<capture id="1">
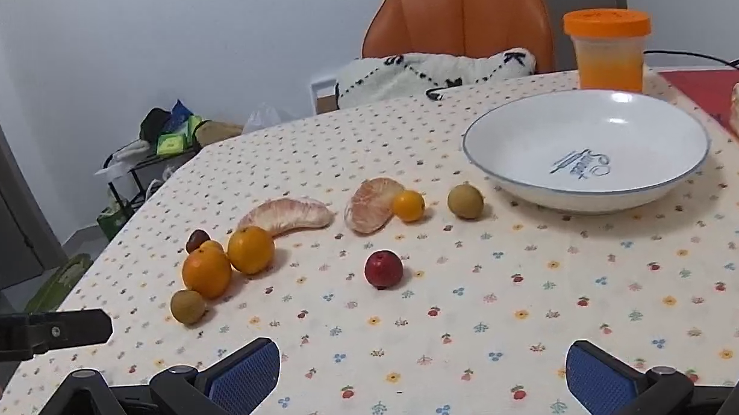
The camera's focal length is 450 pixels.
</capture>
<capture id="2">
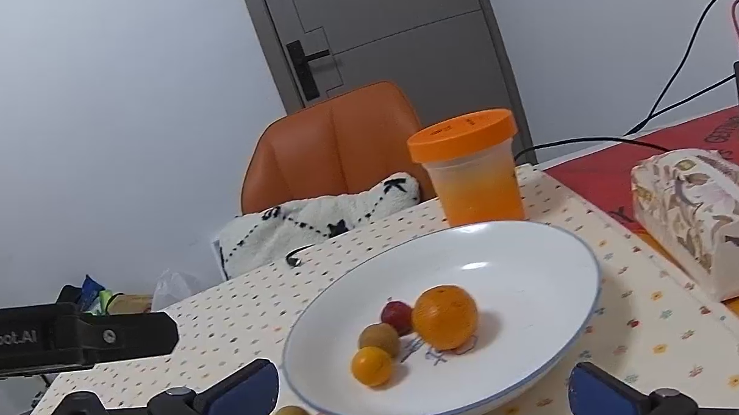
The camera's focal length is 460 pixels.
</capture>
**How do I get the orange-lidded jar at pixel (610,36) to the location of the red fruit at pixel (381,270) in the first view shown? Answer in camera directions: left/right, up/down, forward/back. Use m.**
left by 0.218 meters, down by 0.225 meters, back by 0.117 meters

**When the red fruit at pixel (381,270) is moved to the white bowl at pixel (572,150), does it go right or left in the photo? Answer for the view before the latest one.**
right

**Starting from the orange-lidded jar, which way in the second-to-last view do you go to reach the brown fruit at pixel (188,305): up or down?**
down

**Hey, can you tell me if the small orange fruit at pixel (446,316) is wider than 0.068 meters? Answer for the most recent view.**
no

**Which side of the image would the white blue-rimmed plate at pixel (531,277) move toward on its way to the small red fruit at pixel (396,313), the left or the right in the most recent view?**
left

